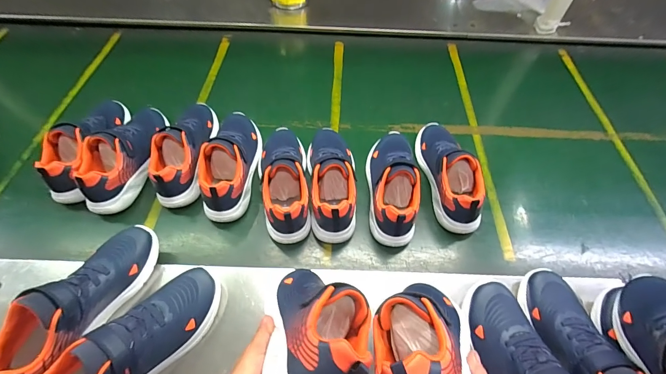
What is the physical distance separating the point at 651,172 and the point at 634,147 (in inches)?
2.60

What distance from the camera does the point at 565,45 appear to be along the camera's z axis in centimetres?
97.5

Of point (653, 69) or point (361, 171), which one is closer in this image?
point (361, 171)

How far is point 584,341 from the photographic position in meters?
0.442

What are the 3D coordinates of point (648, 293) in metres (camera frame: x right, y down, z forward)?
(0.446, 0.151, 0.460)

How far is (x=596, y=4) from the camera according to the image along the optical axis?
1.033m

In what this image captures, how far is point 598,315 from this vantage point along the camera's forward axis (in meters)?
0.516

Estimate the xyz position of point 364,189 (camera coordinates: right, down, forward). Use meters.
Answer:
(0.069, 0.005, 0.704)

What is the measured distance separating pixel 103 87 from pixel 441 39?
3.145ft

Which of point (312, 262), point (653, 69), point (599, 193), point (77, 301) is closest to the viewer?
point (77, 301)

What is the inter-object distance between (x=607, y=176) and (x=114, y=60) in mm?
1280

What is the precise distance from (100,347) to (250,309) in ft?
0.675

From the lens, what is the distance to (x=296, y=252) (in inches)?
24.63

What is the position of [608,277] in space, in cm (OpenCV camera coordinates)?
(49.8, 16.4, 58.9)

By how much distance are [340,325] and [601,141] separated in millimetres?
798

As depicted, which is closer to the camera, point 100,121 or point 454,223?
point 454,223

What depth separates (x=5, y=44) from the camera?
0.915m

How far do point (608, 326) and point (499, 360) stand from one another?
188 millimetres

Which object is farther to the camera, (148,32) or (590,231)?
(148,32)

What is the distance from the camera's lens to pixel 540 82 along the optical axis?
1023 millimetres

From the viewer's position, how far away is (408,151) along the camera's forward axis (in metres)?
0.685

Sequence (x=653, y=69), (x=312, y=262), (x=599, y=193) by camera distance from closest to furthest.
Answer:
(x=312, y=262) → (x=599, y=193) → (x=653, y=69)

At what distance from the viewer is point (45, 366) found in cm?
41.9
